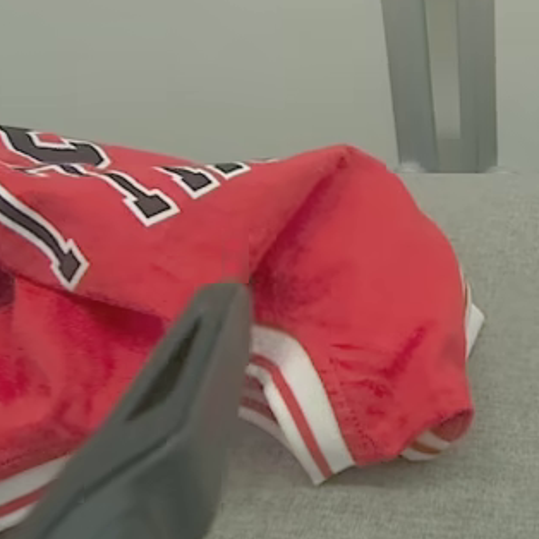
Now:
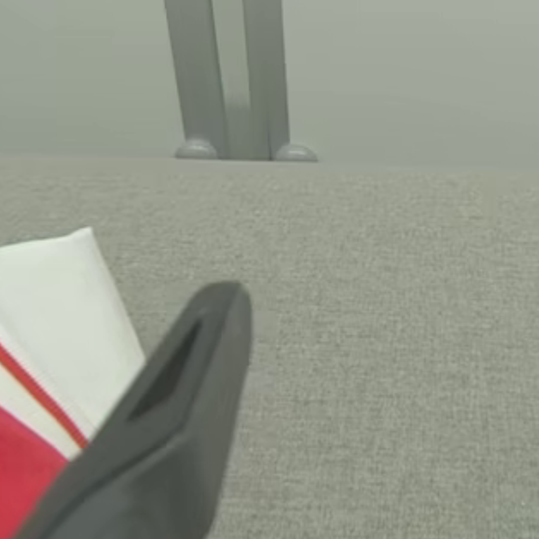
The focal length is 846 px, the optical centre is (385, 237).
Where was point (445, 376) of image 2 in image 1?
out of view
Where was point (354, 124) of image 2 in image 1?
out of view
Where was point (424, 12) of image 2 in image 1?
out of view
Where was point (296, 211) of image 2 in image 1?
out of view
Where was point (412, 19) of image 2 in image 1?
out of view
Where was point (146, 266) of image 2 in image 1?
hidden
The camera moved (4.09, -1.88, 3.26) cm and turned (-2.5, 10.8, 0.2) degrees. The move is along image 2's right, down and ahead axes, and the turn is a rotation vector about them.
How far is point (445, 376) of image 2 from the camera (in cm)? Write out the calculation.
In image 1: out of view, so can't triangulate
Depth ≈ 28.8 cm
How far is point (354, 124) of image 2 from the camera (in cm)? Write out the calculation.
In image 1: out of view, so can't triangulate
Depth ≈ 74.3 cm
